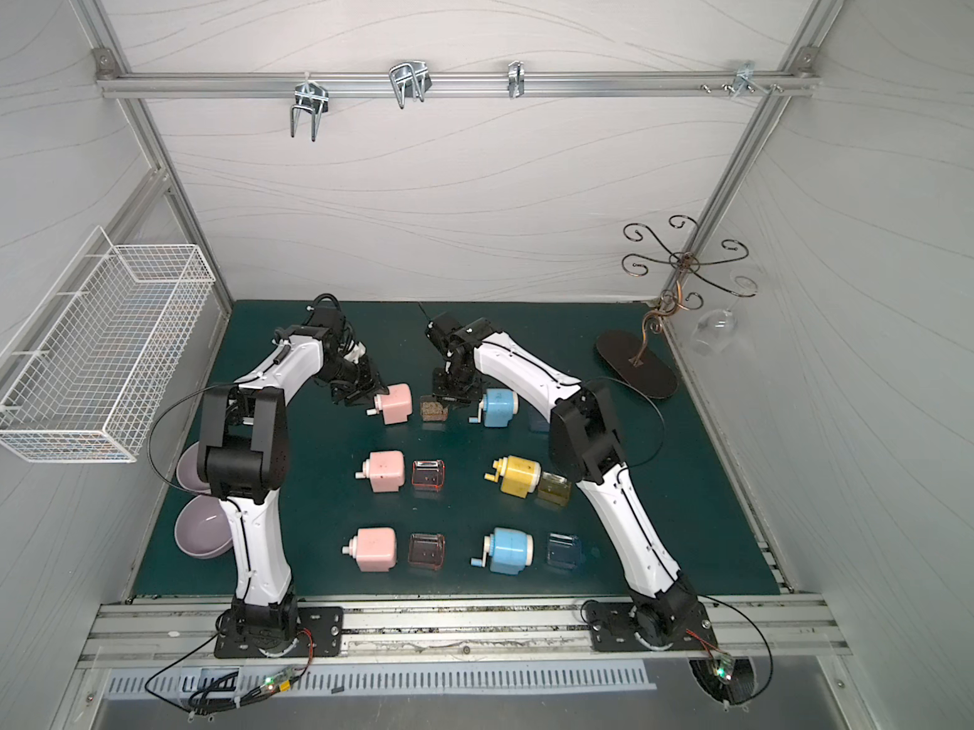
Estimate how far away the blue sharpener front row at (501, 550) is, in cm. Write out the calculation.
Edge pixels: (501, 526), (501, 574)
Physical size ≈ 7.9 cm
Size in pixels = 574 − 526 = 48 px
Focal length ≈ 460 px
Distance from the camera = focal length × physical size / size in pixels = 460 × 7.9 / 48 = 75.7 cm
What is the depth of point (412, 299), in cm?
125.1
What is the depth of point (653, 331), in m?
1.00
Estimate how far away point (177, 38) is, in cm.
79.1
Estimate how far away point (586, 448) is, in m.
0.63
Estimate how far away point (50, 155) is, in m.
0.69
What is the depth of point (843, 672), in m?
0.72
